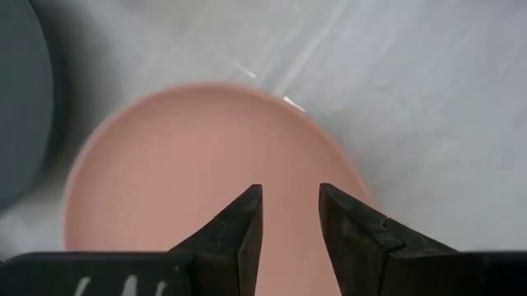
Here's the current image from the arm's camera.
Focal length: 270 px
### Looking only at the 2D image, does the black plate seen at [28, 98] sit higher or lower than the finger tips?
higher

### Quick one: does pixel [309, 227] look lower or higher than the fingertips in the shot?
lower

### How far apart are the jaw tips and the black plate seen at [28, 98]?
approximately 18.6 centimeters

